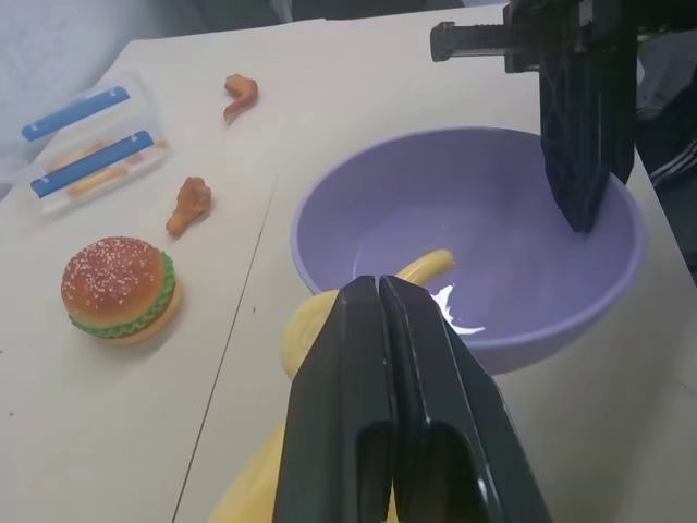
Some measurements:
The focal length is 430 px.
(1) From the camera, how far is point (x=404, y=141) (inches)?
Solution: Approximately 8.6 inches.
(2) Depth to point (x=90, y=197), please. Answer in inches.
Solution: The camera is 19.3 inches from point (x=90, y=197).
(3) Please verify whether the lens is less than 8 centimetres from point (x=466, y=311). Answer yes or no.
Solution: no
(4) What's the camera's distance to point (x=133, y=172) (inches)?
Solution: About 19.6 inches from the camera.
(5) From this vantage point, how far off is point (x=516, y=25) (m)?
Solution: The camera is 0.169 metres from point (x=516, y=25).
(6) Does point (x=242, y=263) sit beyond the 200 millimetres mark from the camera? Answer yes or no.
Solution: yes
